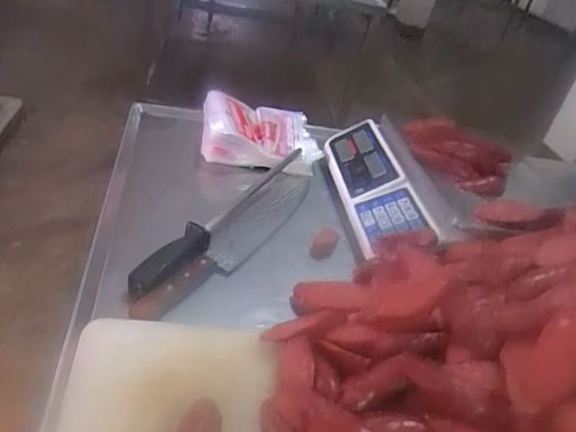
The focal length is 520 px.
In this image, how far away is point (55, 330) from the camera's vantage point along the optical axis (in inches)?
53.78

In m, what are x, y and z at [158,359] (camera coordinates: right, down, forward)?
(-0.120, 0.132, 0.476)

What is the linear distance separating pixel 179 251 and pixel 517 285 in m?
0.356

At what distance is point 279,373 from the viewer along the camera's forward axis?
1.585 ft

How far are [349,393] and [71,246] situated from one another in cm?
156.5

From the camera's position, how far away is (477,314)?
0.496 meters

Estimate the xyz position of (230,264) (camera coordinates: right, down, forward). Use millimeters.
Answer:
(-71, 59, 634)

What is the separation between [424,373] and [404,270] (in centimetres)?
19.3

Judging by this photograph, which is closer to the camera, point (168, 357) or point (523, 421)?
point (523, 421)

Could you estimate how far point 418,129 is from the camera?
2.995ft

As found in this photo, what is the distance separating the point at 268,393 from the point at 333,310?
138 millimetres

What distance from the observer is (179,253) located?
0.601m

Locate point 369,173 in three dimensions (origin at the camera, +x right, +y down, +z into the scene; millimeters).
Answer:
(130, -69, 851)

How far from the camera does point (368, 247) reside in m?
0.694

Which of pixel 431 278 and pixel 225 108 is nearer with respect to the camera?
pixel 431 278

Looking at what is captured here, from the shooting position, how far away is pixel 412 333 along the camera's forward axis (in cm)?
49.7

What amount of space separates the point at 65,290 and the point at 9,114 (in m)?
1.218

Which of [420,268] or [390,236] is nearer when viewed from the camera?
[420,268]

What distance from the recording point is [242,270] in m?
0.647

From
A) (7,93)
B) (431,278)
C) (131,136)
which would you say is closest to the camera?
(431,278)

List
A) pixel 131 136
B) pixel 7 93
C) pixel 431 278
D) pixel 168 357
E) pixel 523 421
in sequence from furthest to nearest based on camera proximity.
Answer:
pixel 7 93 > pixel 131 136 > pixel 431 278 > pixel 168 357 > pixel 523 421

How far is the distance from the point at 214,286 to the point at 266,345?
127 millimetres

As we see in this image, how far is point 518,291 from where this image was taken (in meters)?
0.496
